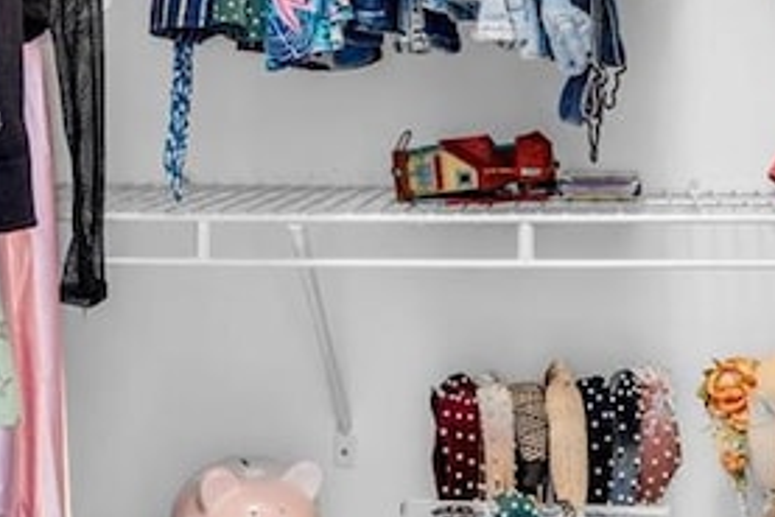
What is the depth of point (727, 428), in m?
1.93
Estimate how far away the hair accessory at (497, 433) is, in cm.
193.4
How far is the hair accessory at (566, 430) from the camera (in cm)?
191.4
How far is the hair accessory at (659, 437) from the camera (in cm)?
193.3
